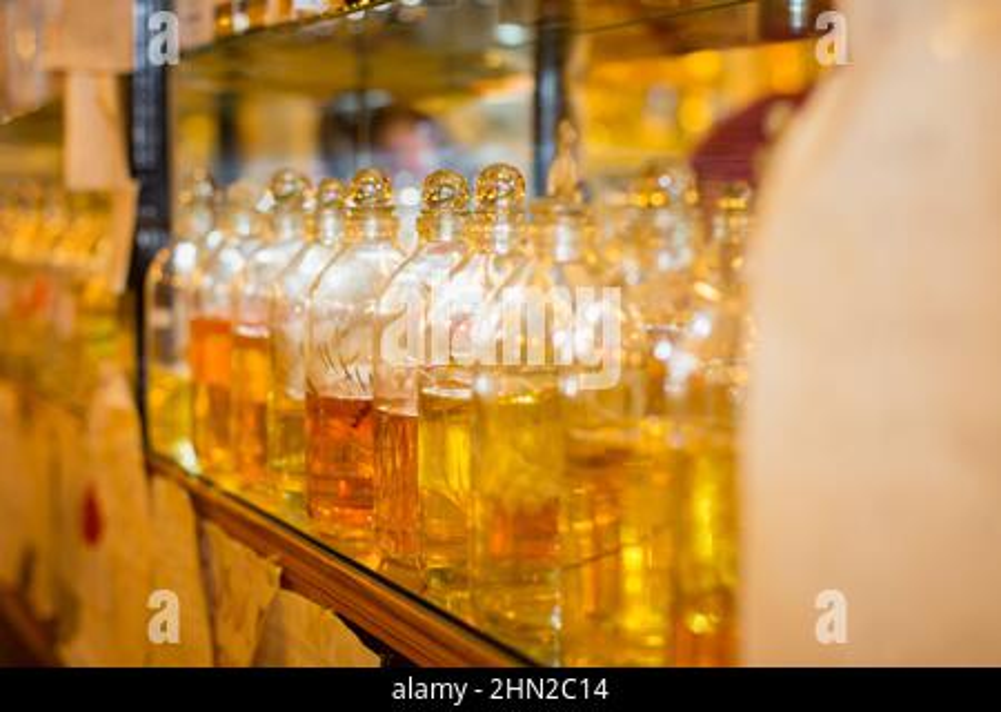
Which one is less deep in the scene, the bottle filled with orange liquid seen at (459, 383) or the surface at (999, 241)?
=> the surface at (999, 241)
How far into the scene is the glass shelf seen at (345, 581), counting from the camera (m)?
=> 1.037 m
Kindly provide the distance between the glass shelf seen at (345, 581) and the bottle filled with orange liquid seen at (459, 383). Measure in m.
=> 0.143 m
